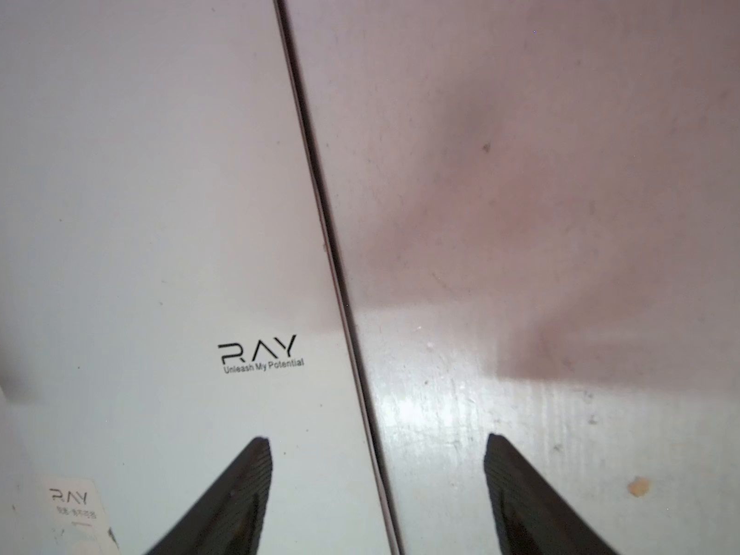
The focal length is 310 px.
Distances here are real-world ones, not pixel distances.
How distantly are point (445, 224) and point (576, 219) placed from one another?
40 millimetres

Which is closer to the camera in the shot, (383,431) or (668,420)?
(668,420)

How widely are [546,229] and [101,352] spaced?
0.793 ft

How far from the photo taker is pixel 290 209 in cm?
12.7

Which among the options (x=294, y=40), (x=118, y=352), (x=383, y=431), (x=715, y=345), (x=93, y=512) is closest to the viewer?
(x=715, y=345)

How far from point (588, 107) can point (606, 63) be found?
0.011 meters

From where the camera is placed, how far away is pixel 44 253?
7.32 inches

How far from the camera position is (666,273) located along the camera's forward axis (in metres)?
0.090

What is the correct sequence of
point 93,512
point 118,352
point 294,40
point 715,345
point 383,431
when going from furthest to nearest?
1. point 93,512
2. point 118,352
3. point 383,431
4. point 294,40
5. point 715,345

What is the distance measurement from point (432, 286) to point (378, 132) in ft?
0.180

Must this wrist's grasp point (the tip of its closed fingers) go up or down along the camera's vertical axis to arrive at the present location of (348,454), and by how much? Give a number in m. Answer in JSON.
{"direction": "down", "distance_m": 0.027}

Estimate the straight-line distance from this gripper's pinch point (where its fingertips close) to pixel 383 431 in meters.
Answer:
0.043

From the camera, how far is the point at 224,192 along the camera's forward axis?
0.445ft

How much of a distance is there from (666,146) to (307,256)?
0.393 feet

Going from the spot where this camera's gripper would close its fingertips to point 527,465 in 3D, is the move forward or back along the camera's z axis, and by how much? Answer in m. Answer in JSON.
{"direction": "back", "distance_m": 0.018}

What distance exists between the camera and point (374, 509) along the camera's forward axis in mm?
146

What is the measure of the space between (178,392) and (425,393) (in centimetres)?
13.8

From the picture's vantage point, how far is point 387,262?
118 mm

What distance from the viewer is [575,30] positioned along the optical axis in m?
0.085

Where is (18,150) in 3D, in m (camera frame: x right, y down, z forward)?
(-0.193, -0.066, 0.174)

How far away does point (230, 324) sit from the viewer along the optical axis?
0.494 ft

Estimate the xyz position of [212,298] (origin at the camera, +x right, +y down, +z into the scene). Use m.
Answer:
(-0.075, 0.009, 0.151)

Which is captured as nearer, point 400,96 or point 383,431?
point 400,96

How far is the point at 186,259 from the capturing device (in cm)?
15.1

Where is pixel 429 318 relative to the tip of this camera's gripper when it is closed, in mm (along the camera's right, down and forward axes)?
(22, -36, 23)

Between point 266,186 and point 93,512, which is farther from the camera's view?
point 93,512

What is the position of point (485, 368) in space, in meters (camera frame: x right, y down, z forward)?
(0.043, 0.032, 0.114)
